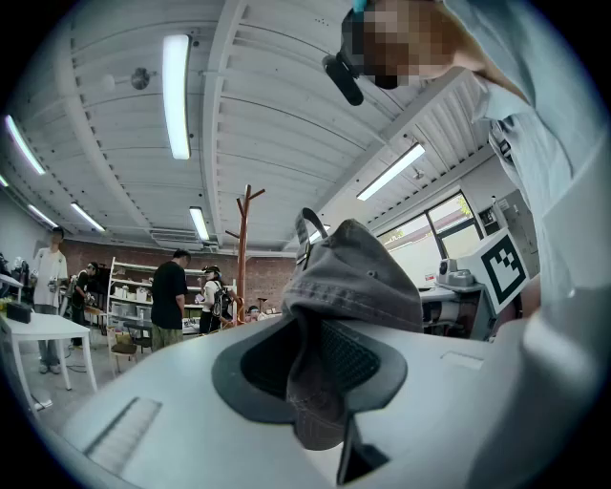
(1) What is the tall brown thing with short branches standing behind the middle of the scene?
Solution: A wooden coat rack
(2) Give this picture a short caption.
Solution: Gripper's view of a busy workshop
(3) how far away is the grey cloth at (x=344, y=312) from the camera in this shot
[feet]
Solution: About 0.3ft.
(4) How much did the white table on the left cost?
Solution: I can't tell the table's price from a photo.
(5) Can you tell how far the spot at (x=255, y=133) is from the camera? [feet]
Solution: It's 4.6ft away.
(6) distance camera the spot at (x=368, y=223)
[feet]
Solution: 12.5ft or so.
